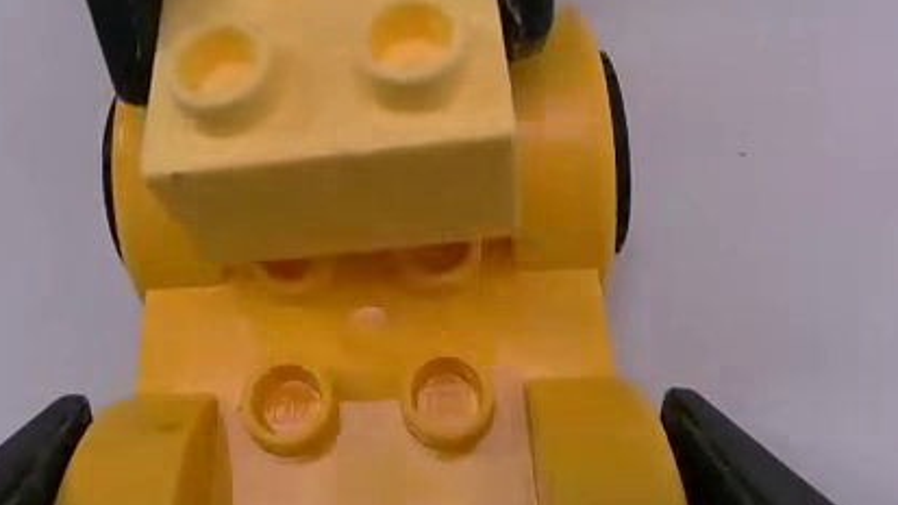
### For this image, determine the depth of the yellow block at x=331, y=99. Roughly is fine. Don't use digits.
Three inches.

